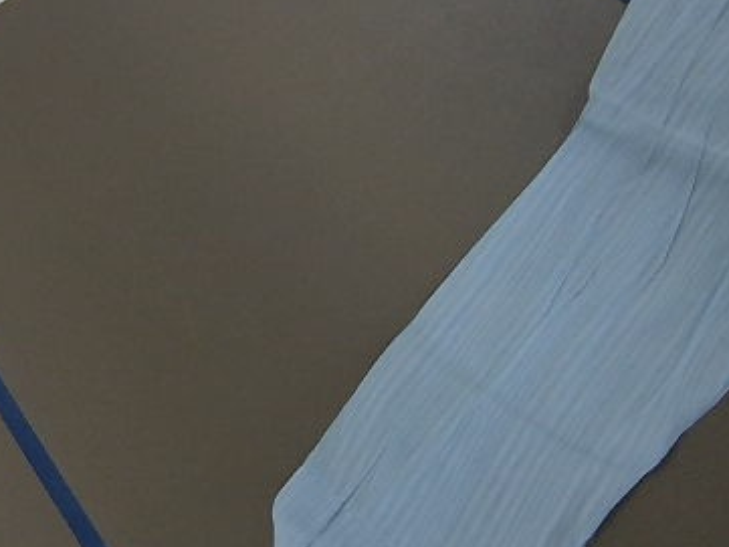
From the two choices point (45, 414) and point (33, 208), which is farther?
point (33, 208)

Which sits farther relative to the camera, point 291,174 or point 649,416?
point 291,174

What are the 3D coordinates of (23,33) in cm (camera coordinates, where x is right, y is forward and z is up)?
(-20.9, 55.5, 14.8)

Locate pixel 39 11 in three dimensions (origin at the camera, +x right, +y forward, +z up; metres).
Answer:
(-0.201, 0.561, 0.163)

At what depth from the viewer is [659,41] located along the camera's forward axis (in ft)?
1.72

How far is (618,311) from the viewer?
46.8 cm

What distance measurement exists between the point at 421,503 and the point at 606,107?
22.9 centimetres

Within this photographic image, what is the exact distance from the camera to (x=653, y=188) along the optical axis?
491 millimetres

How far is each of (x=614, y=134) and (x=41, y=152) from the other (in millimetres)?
315

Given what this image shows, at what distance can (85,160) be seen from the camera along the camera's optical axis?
1.704 ft

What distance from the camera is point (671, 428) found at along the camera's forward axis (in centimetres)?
44.6

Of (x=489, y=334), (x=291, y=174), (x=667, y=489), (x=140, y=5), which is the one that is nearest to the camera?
(x=667, y=489)

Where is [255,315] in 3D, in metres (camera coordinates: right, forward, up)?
(-0.056, 0.479, -0.022)

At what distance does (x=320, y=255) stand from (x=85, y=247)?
0.422 feet

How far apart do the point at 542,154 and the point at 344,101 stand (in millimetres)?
111

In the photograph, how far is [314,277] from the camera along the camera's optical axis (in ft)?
1.59

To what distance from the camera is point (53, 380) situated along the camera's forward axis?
0.47 m

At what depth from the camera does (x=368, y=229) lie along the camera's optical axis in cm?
49.4

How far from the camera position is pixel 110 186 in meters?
0.51

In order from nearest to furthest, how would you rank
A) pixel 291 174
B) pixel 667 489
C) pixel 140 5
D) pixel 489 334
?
pixel 667 489
pixel 489 334
pixel 291 174
pixel 140 5

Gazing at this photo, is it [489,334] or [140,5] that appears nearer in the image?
[489,334]

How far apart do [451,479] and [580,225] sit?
144mm

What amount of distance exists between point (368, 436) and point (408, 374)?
0.119ft
